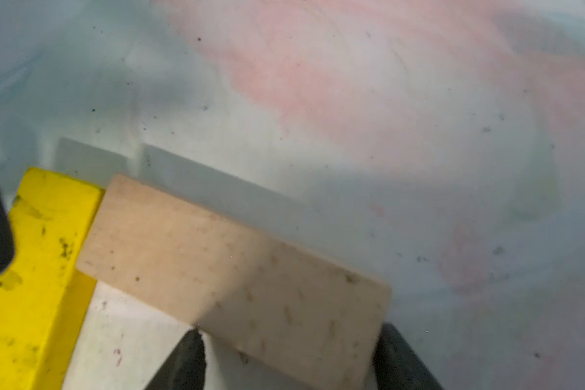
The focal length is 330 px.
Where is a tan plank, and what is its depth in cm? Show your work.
Location: (287, 306)
Edges: (91, 226), (374, 346)
Size in the image = √((374 − 91)² + (346 − 226)²) = 307 px
Real size ≈ 8.8 cm
Depth = focal length × real size / size in the image = 330 × 8.8 / 307 = 9.5 cm
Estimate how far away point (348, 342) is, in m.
0.086
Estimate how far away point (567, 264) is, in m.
0.095
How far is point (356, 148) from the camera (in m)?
0.111
